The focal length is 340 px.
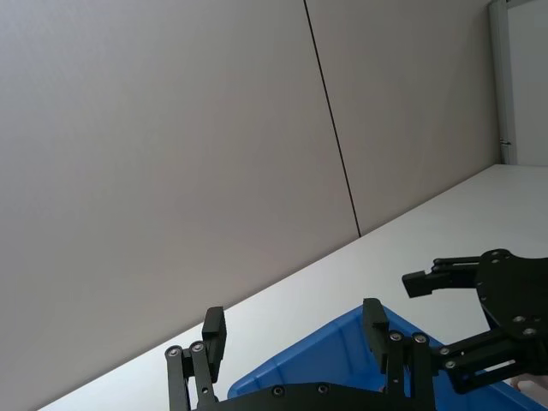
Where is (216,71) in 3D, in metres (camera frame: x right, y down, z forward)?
(-0.084, -0.183, 0.478)

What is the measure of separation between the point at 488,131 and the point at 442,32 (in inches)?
9.99

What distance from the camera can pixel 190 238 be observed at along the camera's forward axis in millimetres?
490

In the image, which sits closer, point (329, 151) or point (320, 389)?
point (320, 389)

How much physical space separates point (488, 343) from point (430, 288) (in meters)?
0.090

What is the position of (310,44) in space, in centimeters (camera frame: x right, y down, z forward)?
(5.6, -24.8, 53.7)

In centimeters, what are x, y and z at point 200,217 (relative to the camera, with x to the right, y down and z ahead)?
(-10.9, 2.4, 49.3)

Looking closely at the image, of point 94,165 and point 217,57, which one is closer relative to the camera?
point 94,165

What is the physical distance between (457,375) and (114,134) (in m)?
0.432

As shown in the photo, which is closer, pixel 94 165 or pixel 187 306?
pixel 94 165

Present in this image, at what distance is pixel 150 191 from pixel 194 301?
0.179 meters

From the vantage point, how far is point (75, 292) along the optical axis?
426 mm

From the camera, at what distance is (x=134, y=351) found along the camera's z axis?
0.474 m

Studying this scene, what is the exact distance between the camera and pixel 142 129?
1.455 ft

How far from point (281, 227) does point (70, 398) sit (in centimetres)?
36.7

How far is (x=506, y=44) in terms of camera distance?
0.672 m

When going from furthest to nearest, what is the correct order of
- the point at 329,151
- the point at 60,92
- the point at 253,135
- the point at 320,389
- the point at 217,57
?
the point at 329,151 → the point at 253,135 → the point at 217,57 → the point at 60,92 → the point at 320,389

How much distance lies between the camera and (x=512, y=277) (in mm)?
189

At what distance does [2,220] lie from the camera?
0.380 meters

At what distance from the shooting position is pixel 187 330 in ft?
1.658

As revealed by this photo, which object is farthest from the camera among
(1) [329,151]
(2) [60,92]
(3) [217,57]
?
(1) [329,151]

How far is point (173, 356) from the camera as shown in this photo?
13.9 centimetres

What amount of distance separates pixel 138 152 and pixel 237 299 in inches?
10.62
